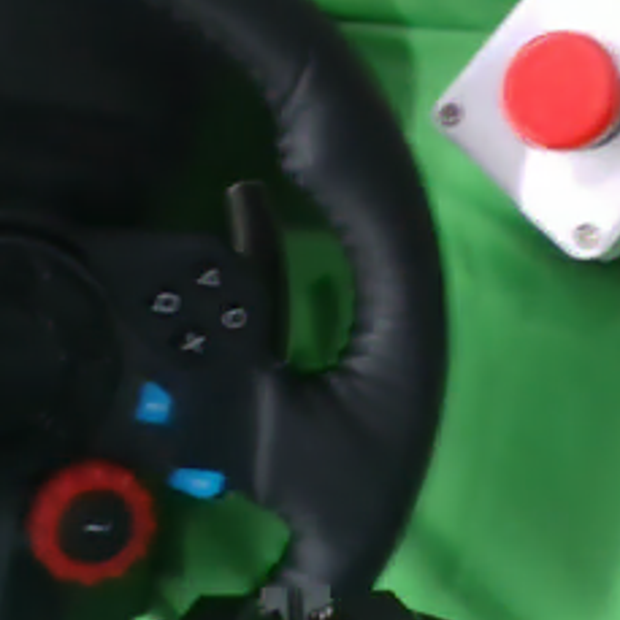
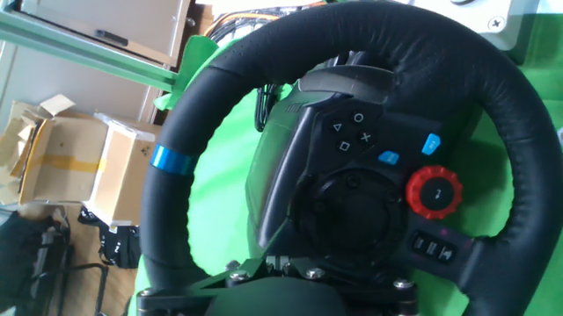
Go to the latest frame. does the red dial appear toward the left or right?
right
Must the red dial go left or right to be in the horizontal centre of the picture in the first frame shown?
right
